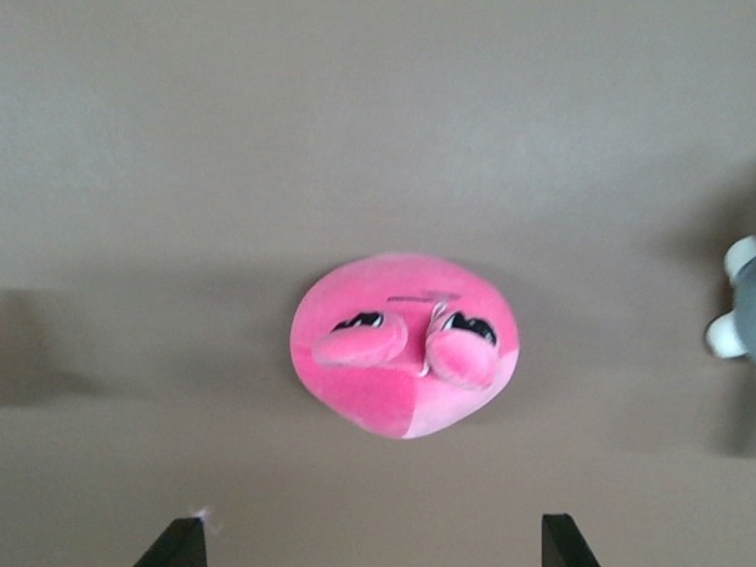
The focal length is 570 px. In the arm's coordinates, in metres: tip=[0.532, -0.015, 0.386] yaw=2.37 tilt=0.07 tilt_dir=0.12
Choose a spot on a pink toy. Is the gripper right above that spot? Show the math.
Pink toy: pixel (403, 338)
Going straight down, the gripper lands at: (408, 348)
Gap right in the picture ~ -0.002 m
Gap up in the picture ~ 0.012 m
Picture right, in the arm's axes = (cos(yaw), sin(yaw)) = (cos(2.37), sin(2.37)) = (-0.717, 0.697)
Picture up, in the arm's axes = (-sin(yaw), cos(yaw)) = (-0.697, -0.717)
Move = gap right * picture right + gap up * picture up = -0.002 * (-0.717, 0.697) + 0.012 * (-0.697, -0.717) = (-0.007, -0.010) m
Goal = tip + move = (0.532, -0.015) + (-0.007, -0.010) = (0.525, -0.025) m
Length of the move = sqrt((-0.007)**2 + (-0.010)**2) = 0.012 m
Lined up (within 0.02 m)? 0.012 < 0.02, so yes
